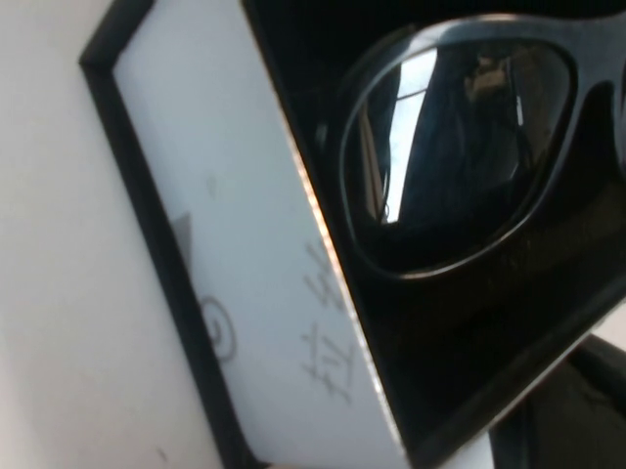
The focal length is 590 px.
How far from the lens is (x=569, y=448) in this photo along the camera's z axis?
0.066 meters

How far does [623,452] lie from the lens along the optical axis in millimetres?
65

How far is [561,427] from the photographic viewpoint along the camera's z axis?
72 millimetres

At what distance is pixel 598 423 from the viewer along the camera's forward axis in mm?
73

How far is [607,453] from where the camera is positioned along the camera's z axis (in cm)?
6.5

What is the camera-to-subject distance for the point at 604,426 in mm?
73
